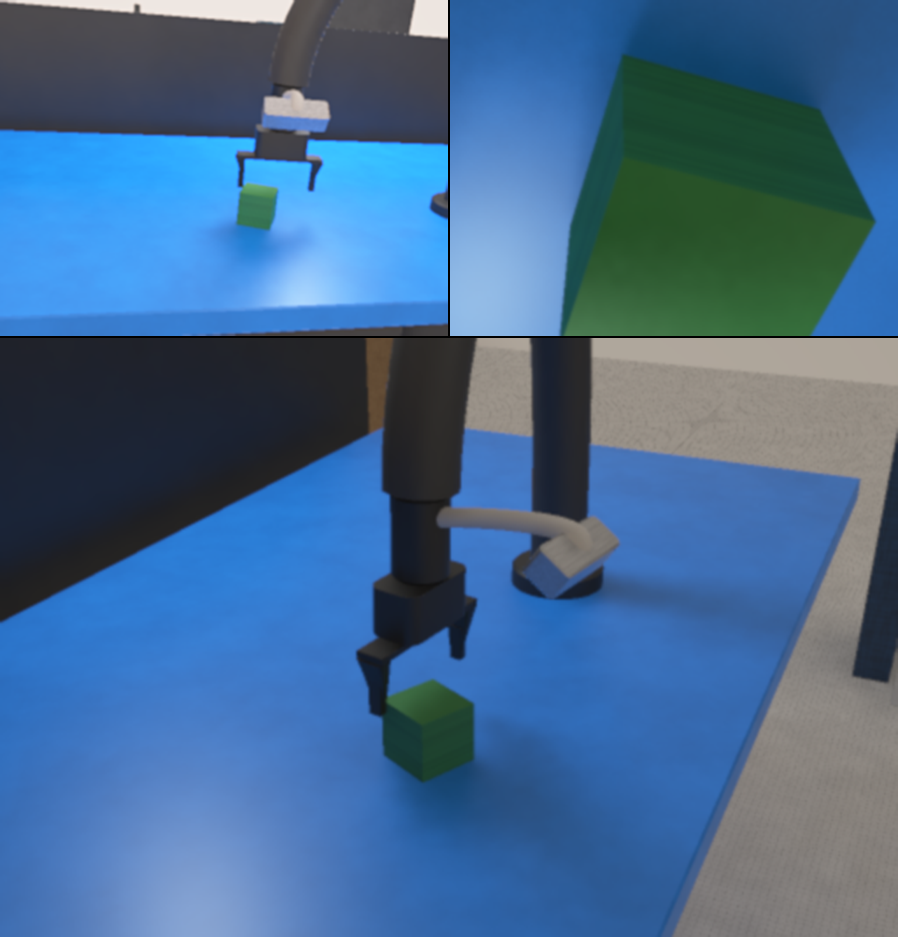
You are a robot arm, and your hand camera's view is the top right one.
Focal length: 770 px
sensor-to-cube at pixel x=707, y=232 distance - 139 mm.
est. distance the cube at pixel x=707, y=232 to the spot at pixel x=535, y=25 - 62 mm.
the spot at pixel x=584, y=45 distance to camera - 169 mm.
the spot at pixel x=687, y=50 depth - 172 mm.
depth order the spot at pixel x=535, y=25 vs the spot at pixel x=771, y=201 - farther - The spot at pixel x=535, y=25.
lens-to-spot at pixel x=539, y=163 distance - 183 mm.
